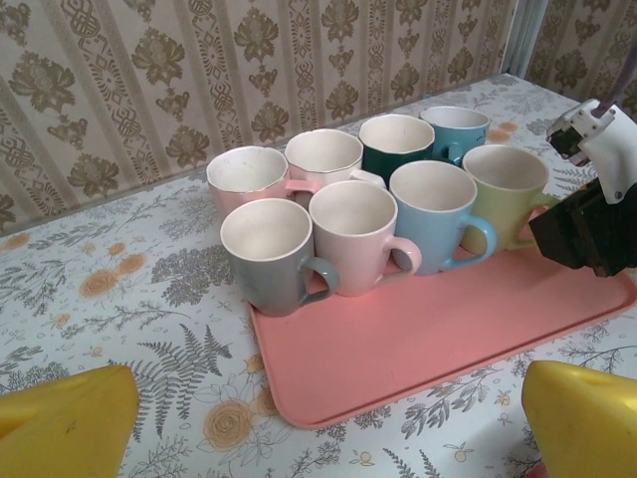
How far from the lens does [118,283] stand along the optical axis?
1.451 ft

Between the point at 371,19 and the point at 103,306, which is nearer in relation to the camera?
the point at 103,306

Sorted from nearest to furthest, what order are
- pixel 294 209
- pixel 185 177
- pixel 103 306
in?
1. pixel 294 209
2. pixel 103 306
3. pixel 185 177

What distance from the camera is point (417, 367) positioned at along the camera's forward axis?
1.147 ft

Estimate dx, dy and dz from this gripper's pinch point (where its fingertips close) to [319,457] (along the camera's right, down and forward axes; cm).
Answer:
(-0.3, 13.7, 20.9)

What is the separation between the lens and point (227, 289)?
428 mm

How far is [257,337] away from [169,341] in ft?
0.301

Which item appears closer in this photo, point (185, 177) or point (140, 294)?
point (140, 294)

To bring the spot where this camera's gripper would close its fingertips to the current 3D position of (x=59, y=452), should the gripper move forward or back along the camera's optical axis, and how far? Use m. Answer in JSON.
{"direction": "back", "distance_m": 0.025}

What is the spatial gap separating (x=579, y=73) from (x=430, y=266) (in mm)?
618

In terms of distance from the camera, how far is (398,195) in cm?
39.5

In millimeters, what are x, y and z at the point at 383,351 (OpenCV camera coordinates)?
(58, 104, 362)

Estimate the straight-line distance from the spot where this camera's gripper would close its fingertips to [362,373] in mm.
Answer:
270

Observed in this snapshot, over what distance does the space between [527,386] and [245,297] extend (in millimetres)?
311

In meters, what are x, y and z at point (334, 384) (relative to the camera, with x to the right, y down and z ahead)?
(0.011, 0.128, 0.341)

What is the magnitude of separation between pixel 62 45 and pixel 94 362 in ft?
1.222

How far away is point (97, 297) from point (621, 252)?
50.3 cm

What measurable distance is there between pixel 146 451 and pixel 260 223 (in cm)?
21.3

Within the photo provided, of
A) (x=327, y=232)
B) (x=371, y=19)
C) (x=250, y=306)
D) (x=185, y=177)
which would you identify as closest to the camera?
(x=327, y=232)

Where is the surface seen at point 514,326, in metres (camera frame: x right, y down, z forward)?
(0.187, 0.084, 0.375)

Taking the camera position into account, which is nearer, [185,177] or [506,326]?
[506,326]

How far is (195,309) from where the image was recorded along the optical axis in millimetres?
410

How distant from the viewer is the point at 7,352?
15.12 inches

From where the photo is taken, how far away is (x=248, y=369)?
0.358 meters

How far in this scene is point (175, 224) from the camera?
509 mm

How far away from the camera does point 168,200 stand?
0.548 m

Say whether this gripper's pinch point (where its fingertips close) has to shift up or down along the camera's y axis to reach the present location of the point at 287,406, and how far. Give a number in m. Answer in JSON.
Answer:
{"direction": "down", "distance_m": 0.108}
